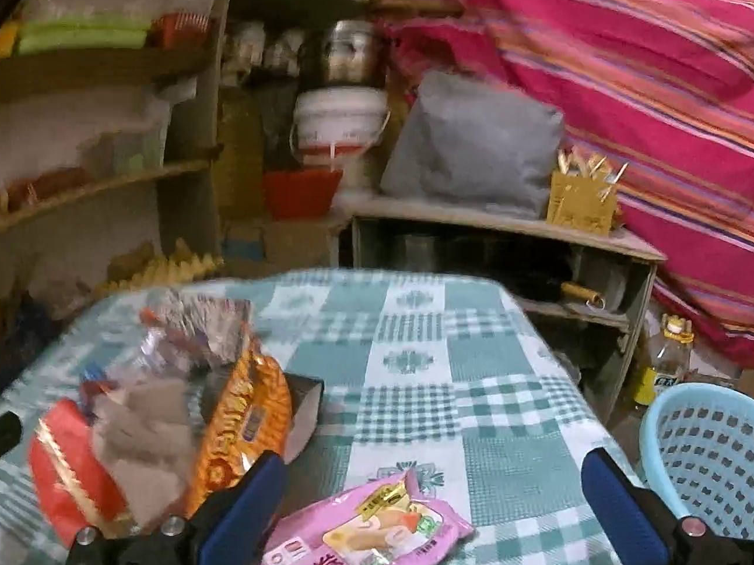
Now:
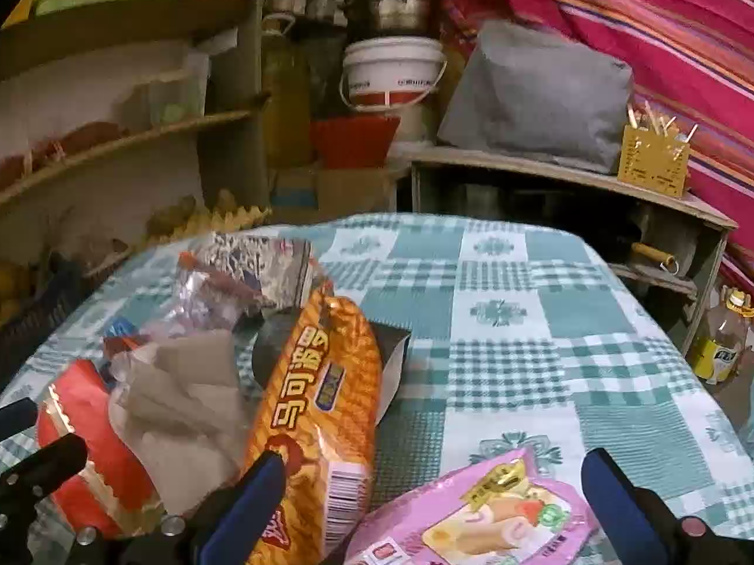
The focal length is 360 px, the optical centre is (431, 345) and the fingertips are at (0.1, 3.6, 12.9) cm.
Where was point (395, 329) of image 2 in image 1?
[309, 380]
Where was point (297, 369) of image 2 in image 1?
[229, 411]
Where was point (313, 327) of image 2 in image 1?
[242, 379]
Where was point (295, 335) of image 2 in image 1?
[229, 385]
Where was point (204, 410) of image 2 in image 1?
[163, 442]
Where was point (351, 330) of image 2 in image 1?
[272, 381]
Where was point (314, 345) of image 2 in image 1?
[242, 394]
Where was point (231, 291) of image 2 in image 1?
[184, 346]
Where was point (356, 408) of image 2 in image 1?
[271, 440]
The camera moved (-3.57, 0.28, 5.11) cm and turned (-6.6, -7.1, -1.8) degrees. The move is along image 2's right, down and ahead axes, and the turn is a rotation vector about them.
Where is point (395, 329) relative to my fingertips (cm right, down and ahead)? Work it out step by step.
In image 1: (309, 380)
Lens distortion: too large to triangulate
Depth: about 20.5 cm
Right of the camera = (x - centre x) * depth / focal length = (395 - 431) * 20.5 / 360 = -2.0 cm
Down from the camera = (y - centre y) * depth / focal length = (329 - 345) * 20.5 / 360 = -0.9 cm
Offset = (right, down, depth) - fingertips = (-2.0, -0.9, 20.5) - (0.1, 3.6, 12.9) = (-2.1, -4.5, 7.6) cm
Would the fingertips close on that exact spot? no
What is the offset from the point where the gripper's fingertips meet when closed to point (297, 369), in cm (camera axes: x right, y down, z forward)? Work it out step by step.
In image 1: (229, 411)
Lens distortion: too large to triangulate
Depth: about 14.7 cm
Right of the camera: about -5.8 cm
Down from the camera: about 1.0 cm
Offset = (right, down, depth) - fingertips = (-5.8, 1.0, 14.7) - (0.1, 3.6, 12.9) = (-5.9, -2.6, 1.8) cm
Would the fingertips close on that exact spot? no
